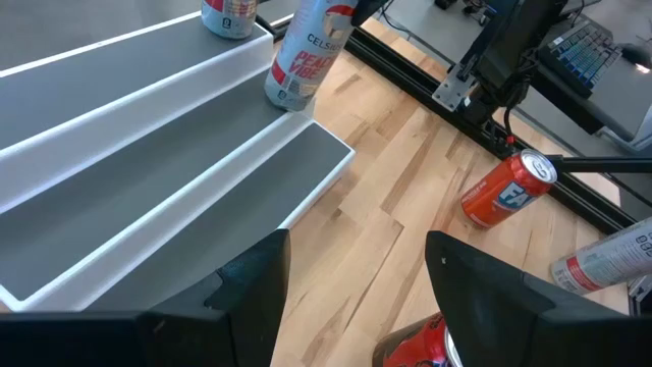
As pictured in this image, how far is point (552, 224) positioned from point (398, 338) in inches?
16.39

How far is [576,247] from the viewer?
1.797ft

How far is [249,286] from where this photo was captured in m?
0.068

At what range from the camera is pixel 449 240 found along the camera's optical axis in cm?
9.5

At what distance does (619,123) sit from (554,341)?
0.943 metres

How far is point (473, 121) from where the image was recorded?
0.612 m

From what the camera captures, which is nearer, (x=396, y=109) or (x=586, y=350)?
(x=586, y=350)

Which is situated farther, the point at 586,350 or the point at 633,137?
the point at 633,137

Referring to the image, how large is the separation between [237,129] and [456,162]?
0.386m

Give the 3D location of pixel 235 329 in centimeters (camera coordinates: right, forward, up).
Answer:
(-1.7, 6.1, -2.7)

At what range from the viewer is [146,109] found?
0.296 metres

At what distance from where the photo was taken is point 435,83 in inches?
25.77

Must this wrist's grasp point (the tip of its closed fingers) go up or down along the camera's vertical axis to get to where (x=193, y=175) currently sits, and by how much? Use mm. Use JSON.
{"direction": "up", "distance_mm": 29}

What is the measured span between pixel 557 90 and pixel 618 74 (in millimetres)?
327

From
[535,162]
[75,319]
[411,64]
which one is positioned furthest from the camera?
[411,64]

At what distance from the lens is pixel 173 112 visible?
0.326m

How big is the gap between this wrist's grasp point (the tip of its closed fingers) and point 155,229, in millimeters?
233

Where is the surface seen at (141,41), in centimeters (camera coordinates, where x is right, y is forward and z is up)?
(-18.3, 31.8, 14.2)

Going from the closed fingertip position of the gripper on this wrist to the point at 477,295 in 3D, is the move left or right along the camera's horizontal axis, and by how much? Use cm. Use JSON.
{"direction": "right", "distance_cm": 2.4}

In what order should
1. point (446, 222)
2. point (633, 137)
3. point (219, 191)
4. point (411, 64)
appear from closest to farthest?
point (219, 191)
point (446, 222)
point (411, 64)
point (633, 137)

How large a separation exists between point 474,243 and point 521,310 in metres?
0.453

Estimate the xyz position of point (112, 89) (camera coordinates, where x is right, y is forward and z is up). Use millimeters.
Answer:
(-184, 279, 83)

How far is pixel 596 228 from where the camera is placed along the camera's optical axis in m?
0.597

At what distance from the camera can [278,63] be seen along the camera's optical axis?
0.343 metres

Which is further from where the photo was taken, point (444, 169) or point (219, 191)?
point (444, 169)

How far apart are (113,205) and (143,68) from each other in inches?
5.10

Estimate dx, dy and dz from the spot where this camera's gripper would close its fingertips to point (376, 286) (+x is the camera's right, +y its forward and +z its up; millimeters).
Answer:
(45, 276, -98)
